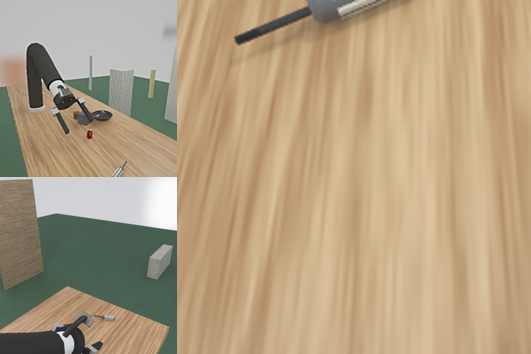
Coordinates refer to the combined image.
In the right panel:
Along the viewing axis, the spot at (183,180) lies beyond the spot at (225,347) by 4 centimetres.
The distance from the camera to the spot at (446,113) is 23 centimetres.
The estimated depth of the spot at (473,77) from the camera is 23 centimetres.
The distance separating the spot at (183,180) and the spot at (225,347) is roughly 7 centimetres.
